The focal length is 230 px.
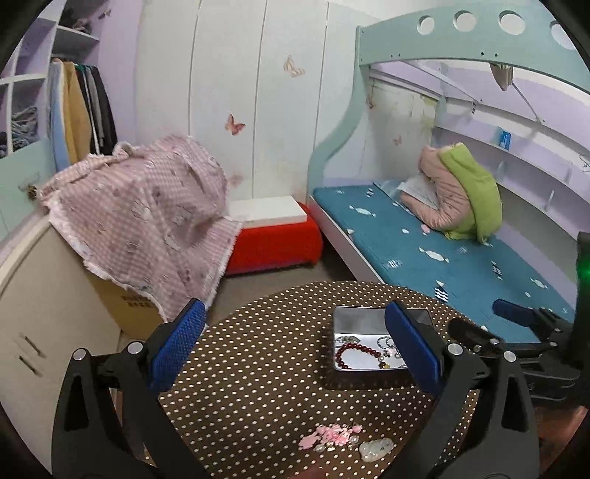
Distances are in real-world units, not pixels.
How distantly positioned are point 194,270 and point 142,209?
32.3 cm

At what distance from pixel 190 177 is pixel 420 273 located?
109.7 cm

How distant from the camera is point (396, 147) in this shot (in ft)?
5.13

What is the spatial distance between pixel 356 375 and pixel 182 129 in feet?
4.54

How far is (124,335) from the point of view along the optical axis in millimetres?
857

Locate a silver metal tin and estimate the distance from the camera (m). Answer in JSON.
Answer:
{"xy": [343, 319], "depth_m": 0.291}

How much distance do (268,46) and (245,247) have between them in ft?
3.94

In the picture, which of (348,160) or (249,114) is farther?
(348,160)

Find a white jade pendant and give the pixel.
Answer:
(376,450)

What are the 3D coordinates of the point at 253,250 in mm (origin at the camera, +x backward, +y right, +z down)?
(-1257, -231, 69)

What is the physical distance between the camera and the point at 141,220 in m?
0.58

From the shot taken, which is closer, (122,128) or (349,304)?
(349,304)

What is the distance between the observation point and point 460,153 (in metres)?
1.04

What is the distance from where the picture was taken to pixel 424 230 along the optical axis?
1.18m

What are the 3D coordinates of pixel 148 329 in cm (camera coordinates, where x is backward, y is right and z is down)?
(-85.9, -70.5, 44.6)

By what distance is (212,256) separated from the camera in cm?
107.9

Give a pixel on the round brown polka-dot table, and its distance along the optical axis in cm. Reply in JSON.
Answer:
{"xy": [258, 350], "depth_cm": 28.6}

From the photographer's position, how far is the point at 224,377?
0.24 meters

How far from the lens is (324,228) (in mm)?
1370

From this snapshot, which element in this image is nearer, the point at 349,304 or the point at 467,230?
the point at 349,304

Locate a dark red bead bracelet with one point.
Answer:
(356, 350)
